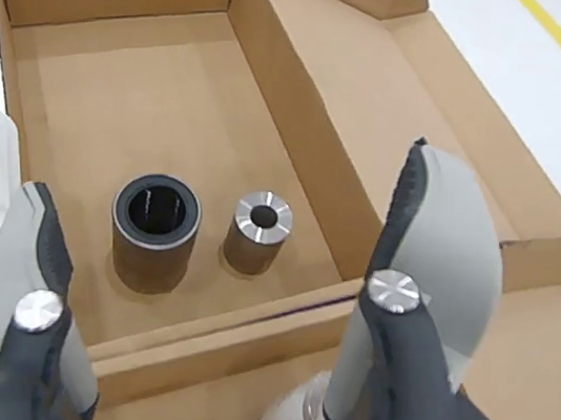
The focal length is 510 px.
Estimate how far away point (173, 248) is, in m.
0.283
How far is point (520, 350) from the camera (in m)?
0.319
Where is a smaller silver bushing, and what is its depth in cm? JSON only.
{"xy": [260, 231], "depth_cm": 32.0}
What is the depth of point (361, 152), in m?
0.355
